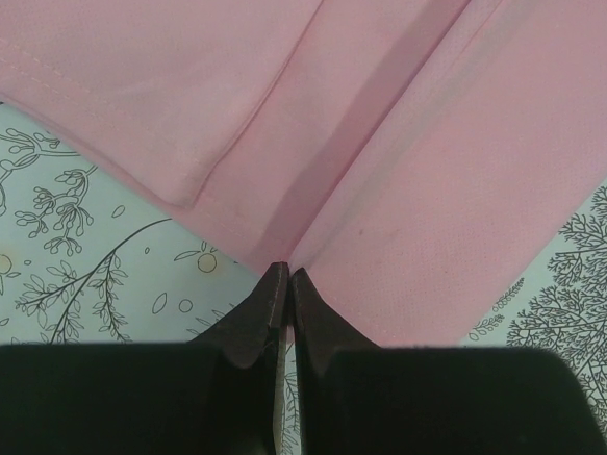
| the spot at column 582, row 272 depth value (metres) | 0.172 |
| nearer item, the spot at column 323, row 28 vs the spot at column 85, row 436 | spot at column 85, row 436 |
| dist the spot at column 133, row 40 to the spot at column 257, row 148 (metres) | 0.060 |
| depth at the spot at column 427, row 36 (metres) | 0.148 |
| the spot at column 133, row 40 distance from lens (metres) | 0.146 |
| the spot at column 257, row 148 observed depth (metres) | 0.158 |
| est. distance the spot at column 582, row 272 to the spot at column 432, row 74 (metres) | 0.104 |
